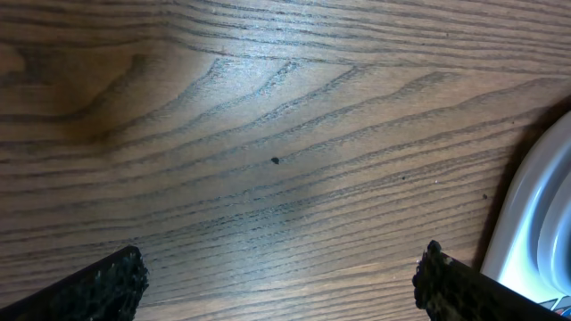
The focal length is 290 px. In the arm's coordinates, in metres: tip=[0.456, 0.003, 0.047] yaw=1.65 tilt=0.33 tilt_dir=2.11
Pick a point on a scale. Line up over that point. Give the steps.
Scale: pixel (528, 254)
Where the gripper would land: (253, 197)
Error right in the image ≈ 0.183 m
Error up in the image ≈ -0.058 m
Image right, in the arm's axes = (cos(yaw), sin(yaw)) = (cos(1.65), sin(1.65)) = (-0.079, 0.997)
Image up, in the arm's axes = (-sin(yaw), cos(yaw)) = (-0.997, -0.079)
Move = error right × image right + error up × image up = 0.183 × (-0.079, 0.997) + (-0.058) × (-0.997, -0.079) = (0.043, 0.187) m
New position = tip + move = (0.456, 0.003) + (0.043, 0.187) = (0.499, 0.190) m
Length of the move = √(0.043² + 0.187²) = 0.192 m
Lined up already (within 0.02 m)? 0.192 ≥ 0.02, so no
